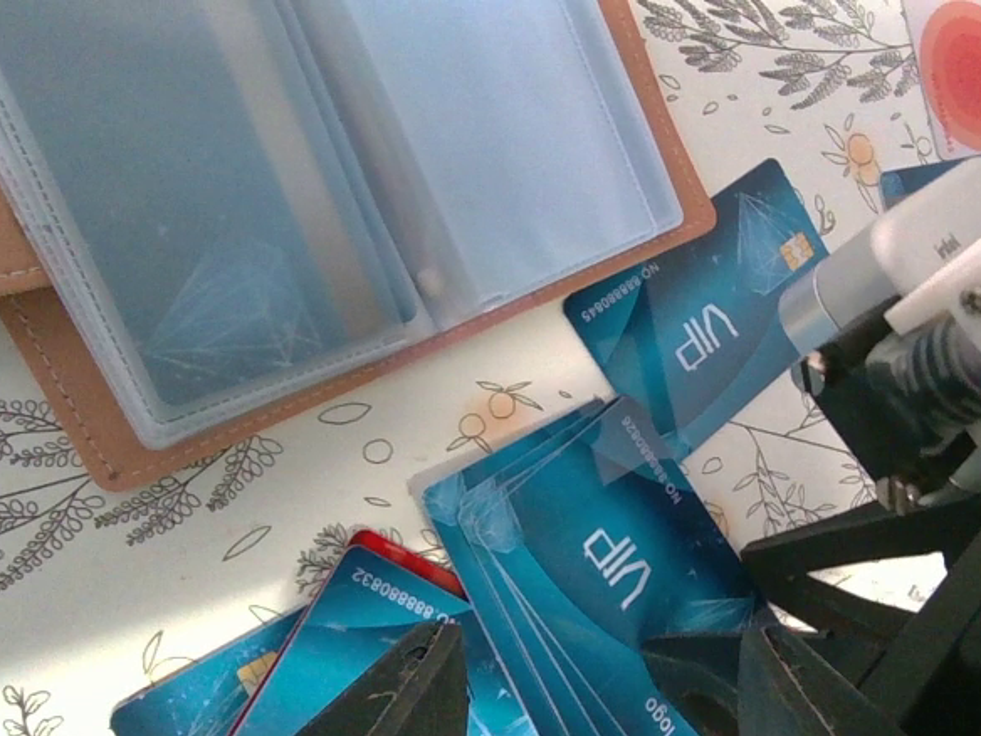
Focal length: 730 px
Toward the stowed card at 963,37, the blue VIP card at 676,323 must move in the image in this vertical direction: up.
To line up with the stowed card at 963,37, the gripper should sidestep right.
Carrying the blue VIP card at 676,323 to the stowed card at 963,37 means a horizontal move to the right in the frame.
